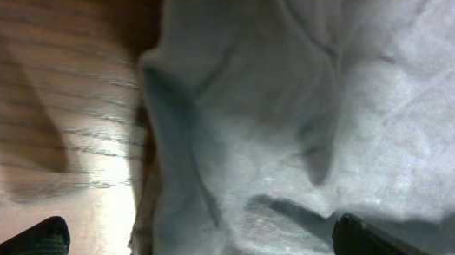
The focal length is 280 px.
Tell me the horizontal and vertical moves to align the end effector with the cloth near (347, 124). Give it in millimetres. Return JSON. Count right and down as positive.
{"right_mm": 64, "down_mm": -21}
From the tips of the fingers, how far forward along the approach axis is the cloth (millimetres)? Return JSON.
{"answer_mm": 41}
